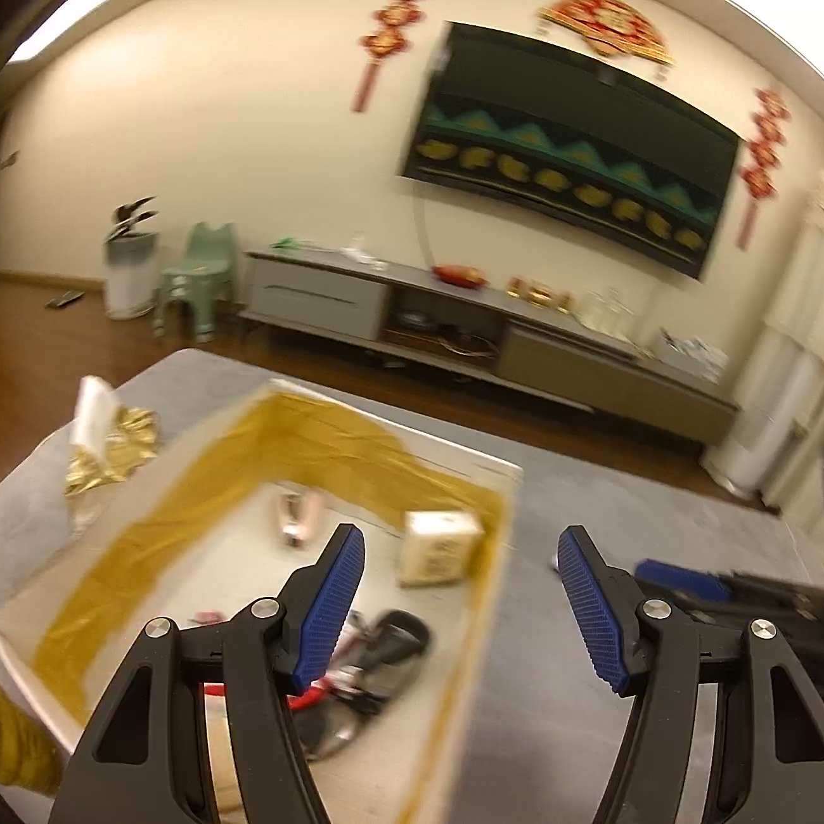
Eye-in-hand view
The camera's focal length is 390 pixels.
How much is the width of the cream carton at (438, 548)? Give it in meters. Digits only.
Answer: 0.057
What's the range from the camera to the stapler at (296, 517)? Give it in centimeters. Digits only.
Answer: 31.0
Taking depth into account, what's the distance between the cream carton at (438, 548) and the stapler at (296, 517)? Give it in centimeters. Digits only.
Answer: 12.9
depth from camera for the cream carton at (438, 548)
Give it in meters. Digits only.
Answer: 0.282
